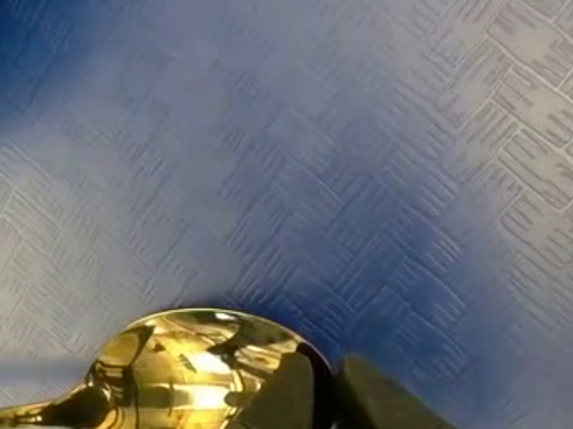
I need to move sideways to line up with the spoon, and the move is 2.8 cm left.
